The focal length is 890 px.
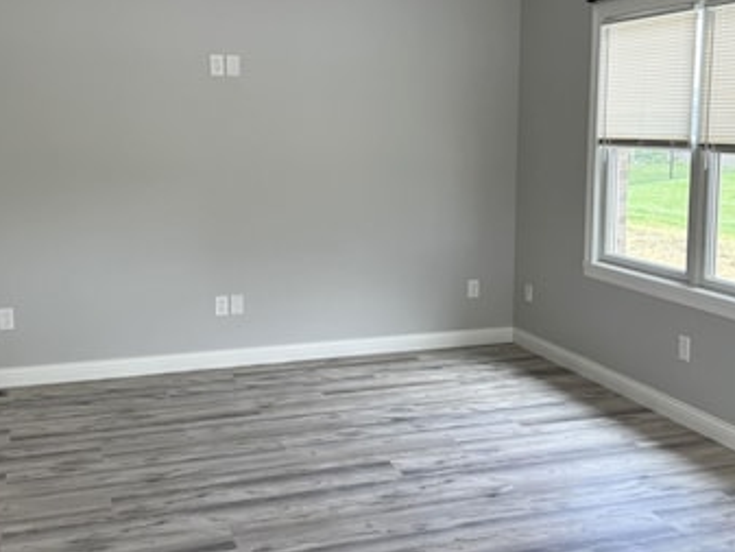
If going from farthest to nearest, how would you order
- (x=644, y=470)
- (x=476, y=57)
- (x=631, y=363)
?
1. (x=476, y=57)
2. (x=631, y=363)
3. (x=644, y=470)

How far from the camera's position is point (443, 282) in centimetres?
608

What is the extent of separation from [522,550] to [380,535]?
0.53 m

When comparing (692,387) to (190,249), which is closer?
(692,387)

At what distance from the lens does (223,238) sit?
5.56m

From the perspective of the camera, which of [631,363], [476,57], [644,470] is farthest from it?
[476,57]

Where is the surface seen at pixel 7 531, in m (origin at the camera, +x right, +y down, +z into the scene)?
(-1.36, 0.96, 3.47)

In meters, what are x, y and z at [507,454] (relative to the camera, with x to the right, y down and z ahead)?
(0.66, 0.84, 4.20)

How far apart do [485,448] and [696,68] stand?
7.02 ft

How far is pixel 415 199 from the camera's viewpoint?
5925 mm

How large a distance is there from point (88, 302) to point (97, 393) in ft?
1.86

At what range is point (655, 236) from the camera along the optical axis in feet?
15.8

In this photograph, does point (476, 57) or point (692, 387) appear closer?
point (692, 387)

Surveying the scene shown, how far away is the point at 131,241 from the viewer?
5.39m

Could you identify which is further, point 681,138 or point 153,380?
point 153,380

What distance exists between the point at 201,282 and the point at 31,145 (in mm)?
1260

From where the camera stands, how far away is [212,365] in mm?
5648

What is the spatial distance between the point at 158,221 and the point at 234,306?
710 millimetres

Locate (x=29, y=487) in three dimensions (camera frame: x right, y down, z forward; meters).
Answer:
(-1.43, 0.89, 3.88)

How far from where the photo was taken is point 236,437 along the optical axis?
175 inches

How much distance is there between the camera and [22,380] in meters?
5.33

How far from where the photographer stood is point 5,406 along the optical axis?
4944mm

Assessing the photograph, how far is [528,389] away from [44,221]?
117 inches
